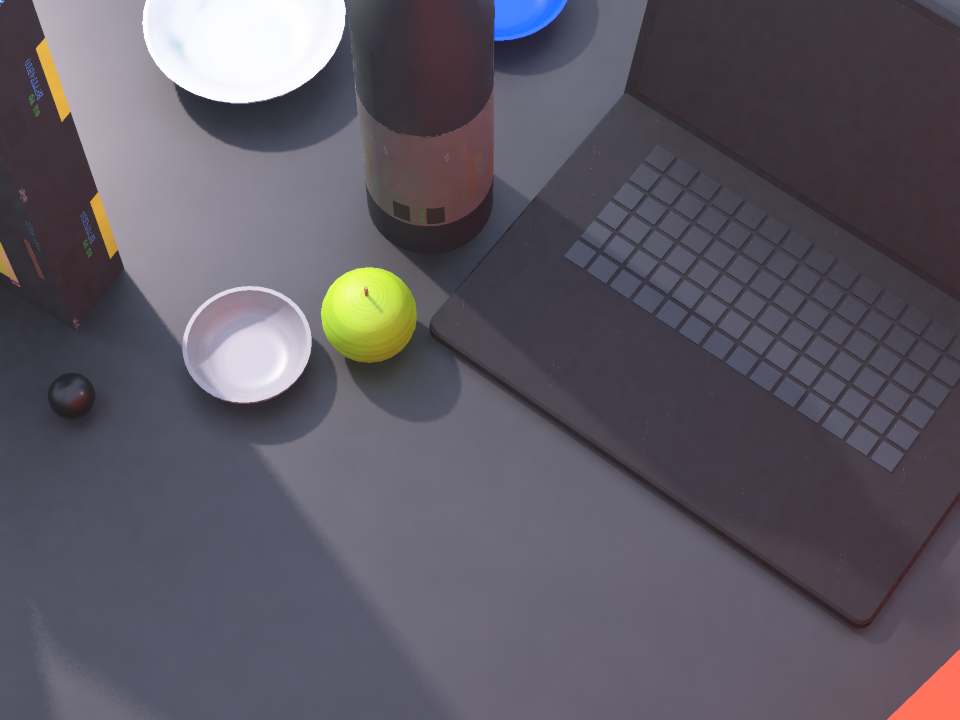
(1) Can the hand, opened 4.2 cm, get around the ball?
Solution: Yep
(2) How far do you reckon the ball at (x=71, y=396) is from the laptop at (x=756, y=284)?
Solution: 46 cm
